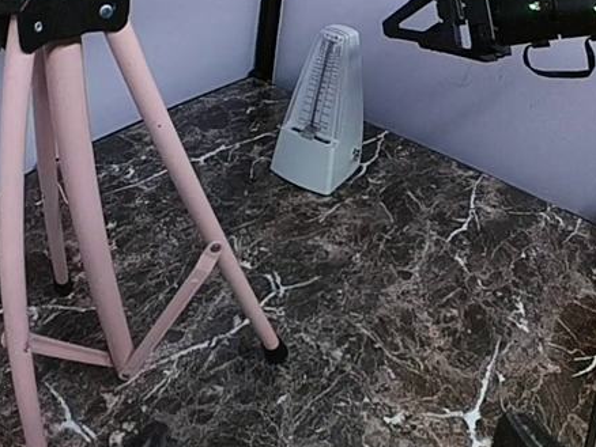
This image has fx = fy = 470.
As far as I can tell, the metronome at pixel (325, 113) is 553 mm from the camera.
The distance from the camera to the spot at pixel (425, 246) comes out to 533 mm.
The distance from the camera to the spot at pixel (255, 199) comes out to 569 mm.
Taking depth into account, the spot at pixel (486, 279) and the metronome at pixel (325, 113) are 273 mm apart.
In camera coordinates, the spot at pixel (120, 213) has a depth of 519 mm.
